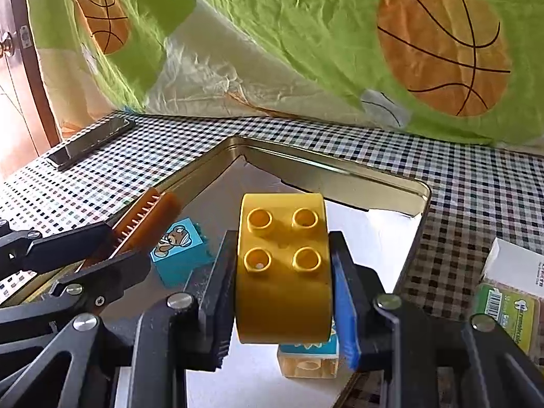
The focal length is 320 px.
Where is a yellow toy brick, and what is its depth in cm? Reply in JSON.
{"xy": [282, 286], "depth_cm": 9.5}
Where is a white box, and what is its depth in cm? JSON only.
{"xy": [516, 267], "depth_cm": 17.1}
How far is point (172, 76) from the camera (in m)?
0.46
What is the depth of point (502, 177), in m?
0.29
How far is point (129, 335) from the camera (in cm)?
6.7
